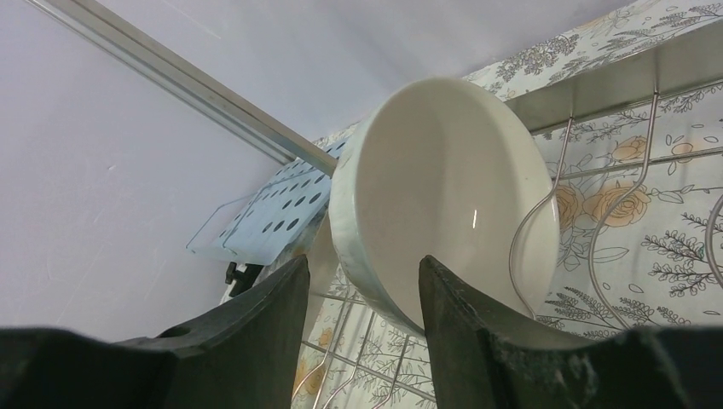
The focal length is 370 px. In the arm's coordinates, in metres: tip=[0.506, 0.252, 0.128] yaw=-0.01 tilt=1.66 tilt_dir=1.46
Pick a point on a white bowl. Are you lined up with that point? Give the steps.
White bowl: at (440, 181)
Spot straight below the gripper: (363, 254)
Error right in the image ≈ 0.022 m
Error up in the image ≈ 0.055 m
Image right, in the arm's axes = (cos(yaw), sin(yaw)) = (cos(-0.01), sin(-0.01)) = (1.000, -0.010)
Image up, in the arm's axes = (-sin(yaw), cos(yaw)) = (0.010, 1.000)
Move = error right · image right + error up · image up = 0.022 · (1.000, -0.010) + 0.055 · (0.010, 1.000) = (0.023, 0.055) m
Goal = tip + move = (0.506, 0.252) + (0.023, 0.055) = (0.529, 0.307) m
Length of the move = √(0.023² + 0.055²) = 0.060 m
Lined up (within 0.02 m)? 0.060 ≥ 0.02, so no
